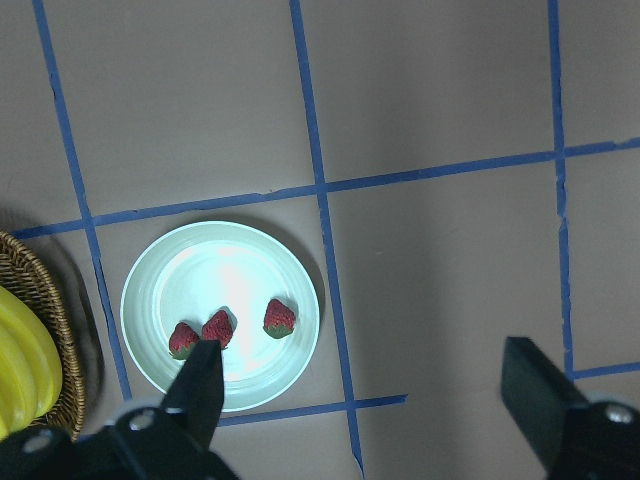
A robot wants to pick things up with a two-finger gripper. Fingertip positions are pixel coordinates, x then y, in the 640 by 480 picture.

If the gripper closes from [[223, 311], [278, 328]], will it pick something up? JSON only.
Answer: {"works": false, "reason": "finger_hits_object"}

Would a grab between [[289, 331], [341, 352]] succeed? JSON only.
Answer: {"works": false, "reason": "finger_hits_object"}

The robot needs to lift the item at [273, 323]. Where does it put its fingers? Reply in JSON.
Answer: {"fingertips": [[255, 310], [304, 322]]}

